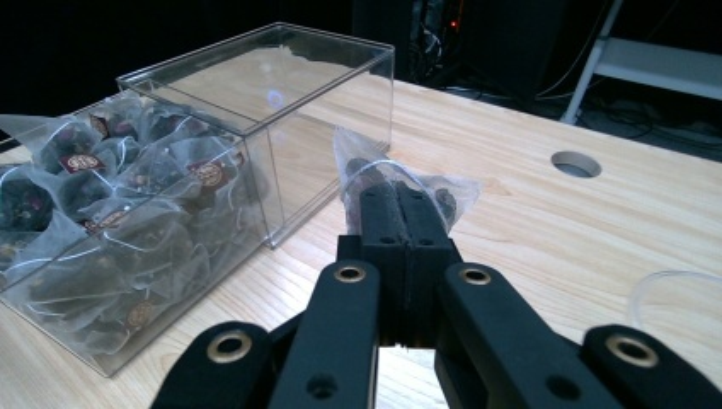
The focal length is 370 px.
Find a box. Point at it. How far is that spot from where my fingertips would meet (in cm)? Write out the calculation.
Where the fingertips would meet: at (389, 225), depth ≈ 11.2 cm
Box: at (256, 97), depth ≈ 42.6 cm
Ahead = object depth - fingertip depth = 42.6 - 11.2 = 31.4 cm
Right of the fingertips ≈ -12.9 cm
Down from the fingertips ≈ -12.9 cm
Straight-line distance = √(ahead² + right² + down²) = √(31.4² + (-12.9)² + (-12.9)²) = 36.3 cm
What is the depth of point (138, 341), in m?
0.23
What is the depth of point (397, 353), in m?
0.24
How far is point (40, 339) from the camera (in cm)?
24.8
